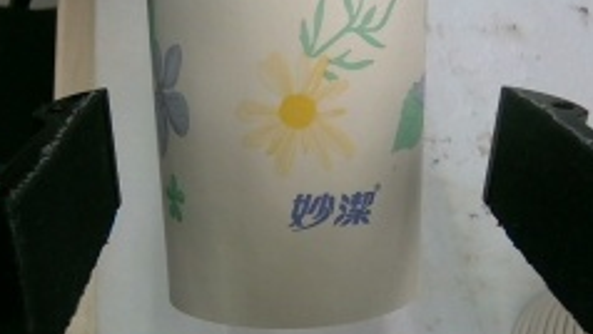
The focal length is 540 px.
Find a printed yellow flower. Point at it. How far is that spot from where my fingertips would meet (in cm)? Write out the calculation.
Where the fingertips would meet: pixel (301, 182), depth ≈ 11.2 cm
Printed yellow flower: pixel (292, 133), depth ≈ 8.8 cm
Forward = object depth - fingertip depth = 8.8 - 11.2 = -2.4 cm
Right of the fingertips ≈ -0.3 cm
Down from the fingertips ≈ -0.9 cm
Straight-line distance = √(forward² + right² + down²) = √((-2.4)² + (-0.3)² + (-0.9)²) = 2.6 cm
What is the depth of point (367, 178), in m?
0.091
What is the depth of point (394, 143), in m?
0.093
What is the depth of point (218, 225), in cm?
9.3
